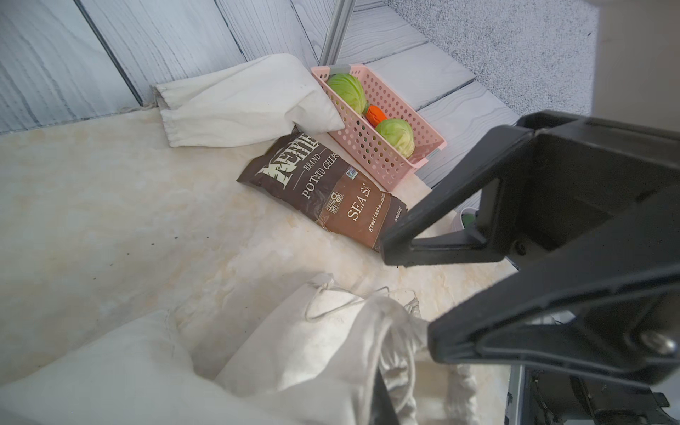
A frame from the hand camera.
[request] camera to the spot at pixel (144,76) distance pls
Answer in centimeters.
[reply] approximately 33.6 centimeters
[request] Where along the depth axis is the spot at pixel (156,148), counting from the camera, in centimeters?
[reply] approximately 32.7 centimeters
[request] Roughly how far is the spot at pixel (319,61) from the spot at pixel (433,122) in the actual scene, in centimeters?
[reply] approximately 31.3 centimeters
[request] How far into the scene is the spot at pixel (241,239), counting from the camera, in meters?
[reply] approximately 0.312 meters
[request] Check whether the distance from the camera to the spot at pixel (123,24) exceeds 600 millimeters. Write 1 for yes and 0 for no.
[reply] 0
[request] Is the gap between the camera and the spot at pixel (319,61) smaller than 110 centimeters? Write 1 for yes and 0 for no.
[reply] 1
